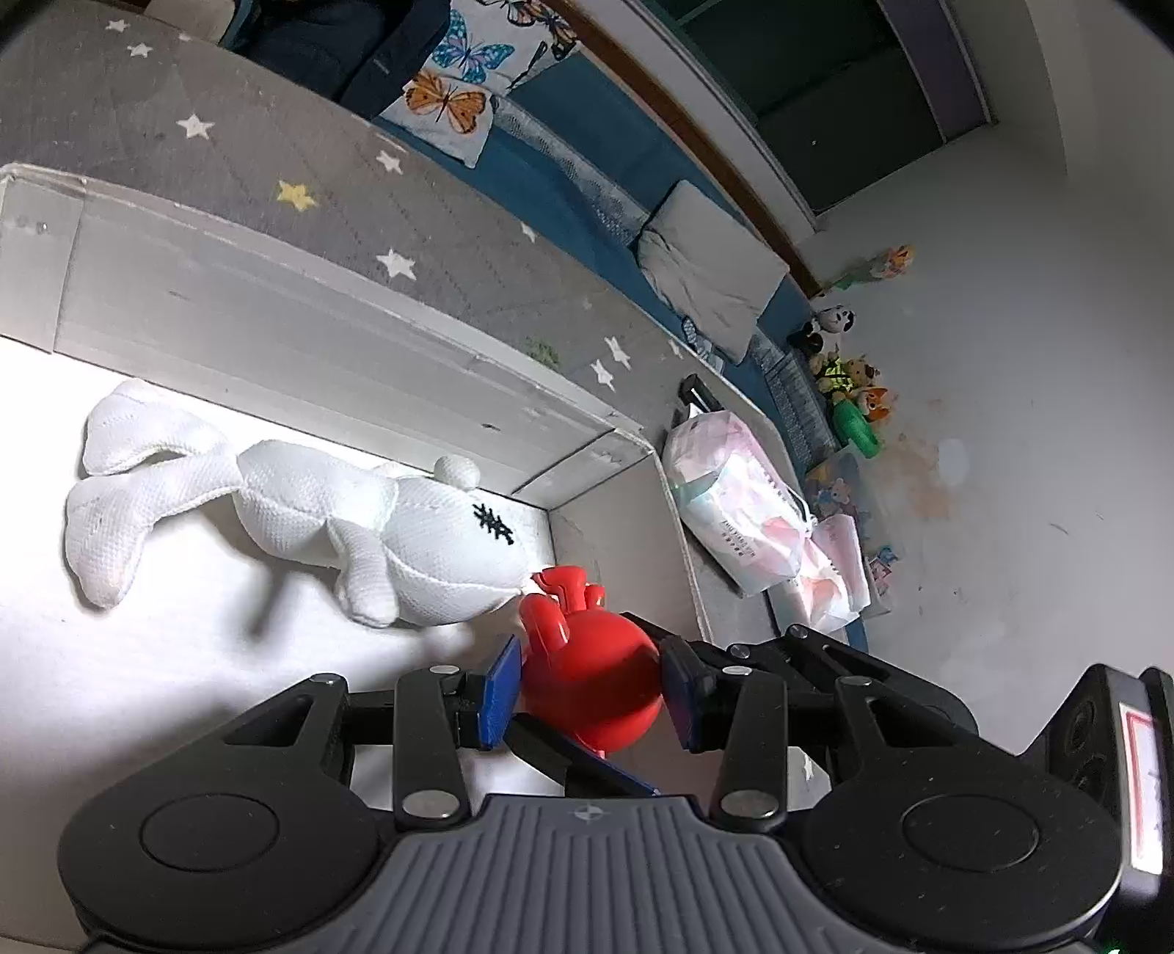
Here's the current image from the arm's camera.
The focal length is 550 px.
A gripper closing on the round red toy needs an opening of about 5.6 cm.
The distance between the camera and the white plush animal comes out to 14.1 cm.
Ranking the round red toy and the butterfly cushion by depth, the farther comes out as the butterfly cushion.
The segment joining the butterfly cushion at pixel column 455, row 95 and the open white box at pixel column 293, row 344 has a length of 130.2 cm.
